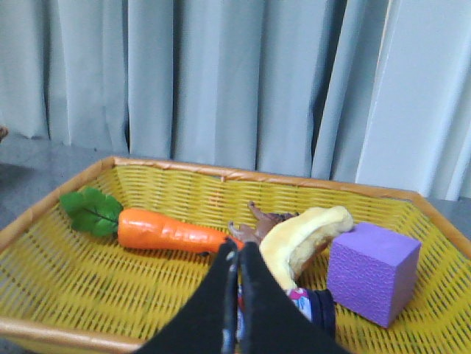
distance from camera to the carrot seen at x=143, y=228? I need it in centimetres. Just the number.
36.6
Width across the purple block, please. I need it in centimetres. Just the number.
8.4
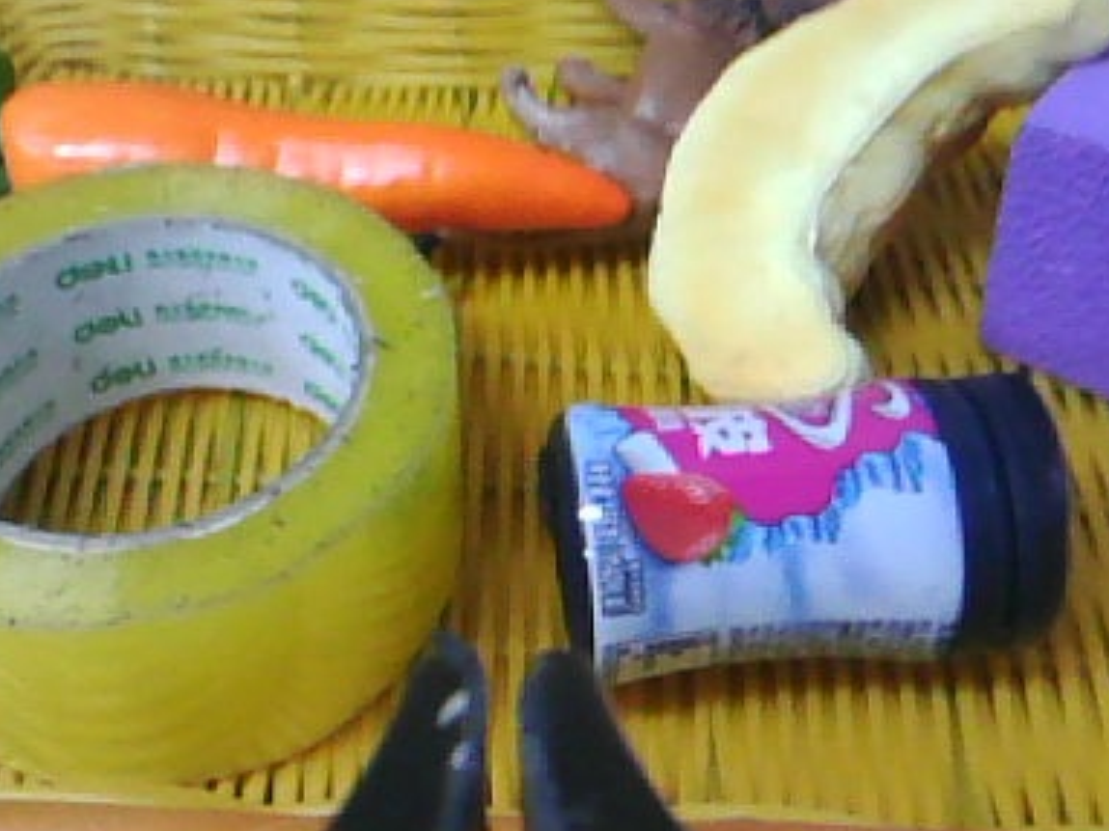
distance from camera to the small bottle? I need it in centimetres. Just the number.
22.1
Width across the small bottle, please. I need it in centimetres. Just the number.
4.0
